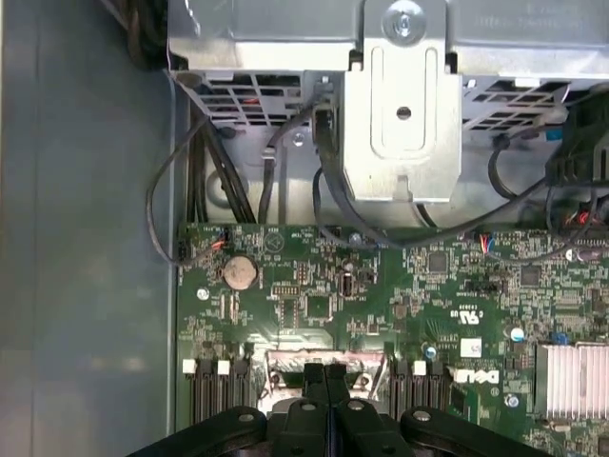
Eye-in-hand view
estimated 3D distance, pixel <206, 53> to pixel <57, 409>: 14.1 centimetres.
pixel <587, 138> / pixel <573, 210> distance: 9.1 centimetres.
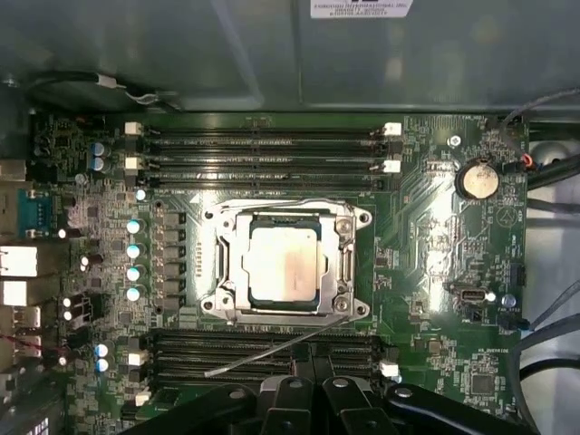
estimated 3D distance, pixel <304, 108> to pixel <214, 237>: 9.5 centimetres.
pixel <468, 173> / pixel <302, 280> distance: 11.5 centimetres.
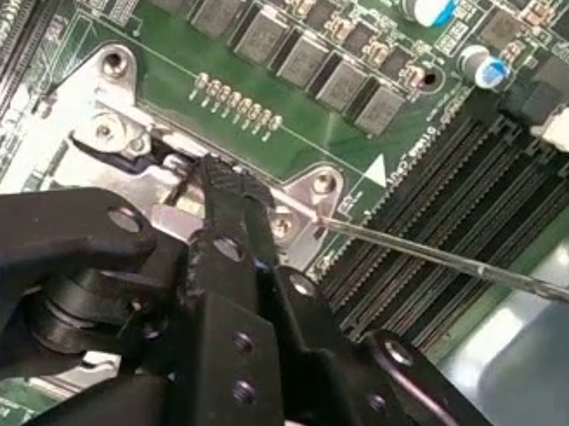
estimated 3D distance, pixel <108, 397> to pixel <132, 187>: 8.1 centimetres.
pixel <127, 125> / pixel <446, 212> distance: 7.8 centimetres.
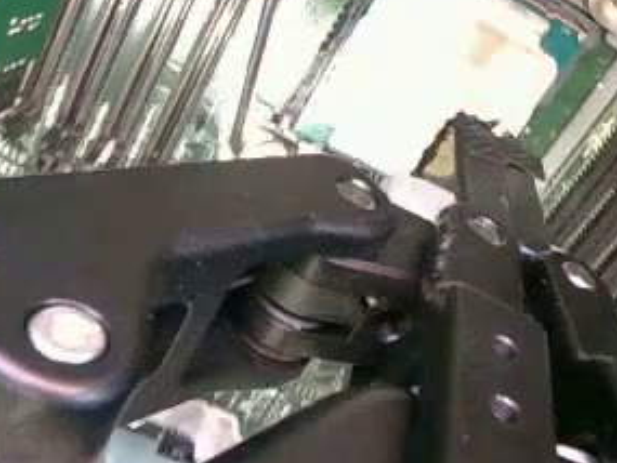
estimated 3D distance, pixel <11, 245> to pixel <29, 204>: 0.7 centimetres.
pixel <602, 310> / pixel <55, 373> distance: 8.1 centimetres.
